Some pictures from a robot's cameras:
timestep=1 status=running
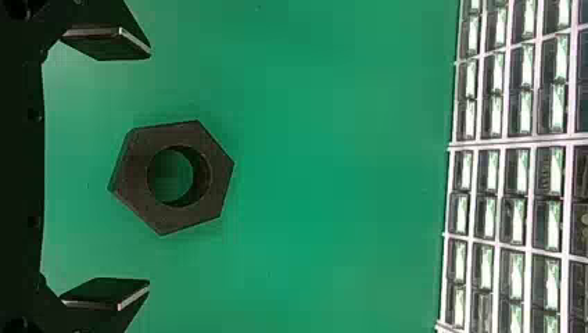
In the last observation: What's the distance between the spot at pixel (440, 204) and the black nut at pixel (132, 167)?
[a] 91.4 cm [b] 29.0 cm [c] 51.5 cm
c
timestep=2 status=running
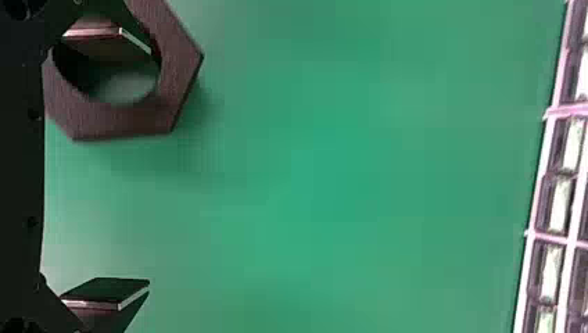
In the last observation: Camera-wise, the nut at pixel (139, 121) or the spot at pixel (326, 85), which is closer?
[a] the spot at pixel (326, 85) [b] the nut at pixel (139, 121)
b
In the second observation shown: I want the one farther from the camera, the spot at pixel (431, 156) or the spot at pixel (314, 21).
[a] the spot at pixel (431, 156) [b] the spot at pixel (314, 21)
a
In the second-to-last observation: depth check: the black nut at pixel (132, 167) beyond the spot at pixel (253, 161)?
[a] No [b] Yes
a
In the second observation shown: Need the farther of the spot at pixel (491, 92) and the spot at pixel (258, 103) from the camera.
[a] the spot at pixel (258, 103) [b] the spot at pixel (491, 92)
b
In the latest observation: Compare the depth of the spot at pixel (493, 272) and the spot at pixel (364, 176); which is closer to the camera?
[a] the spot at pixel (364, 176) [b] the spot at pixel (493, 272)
a
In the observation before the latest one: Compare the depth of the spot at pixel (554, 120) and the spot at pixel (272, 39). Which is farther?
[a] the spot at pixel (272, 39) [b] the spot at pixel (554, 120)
b
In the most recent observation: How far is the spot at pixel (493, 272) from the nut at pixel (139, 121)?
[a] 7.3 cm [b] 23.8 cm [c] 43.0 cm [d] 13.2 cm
c
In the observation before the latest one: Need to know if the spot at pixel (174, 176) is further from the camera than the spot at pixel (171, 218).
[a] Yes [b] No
a
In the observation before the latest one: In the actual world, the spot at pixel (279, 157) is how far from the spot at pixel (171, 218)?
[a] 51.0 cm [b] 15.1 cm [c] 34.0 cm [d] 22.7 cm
b
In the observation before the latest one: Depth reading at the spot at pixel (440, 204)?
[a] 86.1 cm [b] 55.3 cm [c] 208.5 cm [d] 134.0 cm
b
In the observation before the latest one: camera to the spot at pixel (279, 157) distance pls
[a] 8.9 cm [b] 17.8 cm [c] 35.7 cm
c
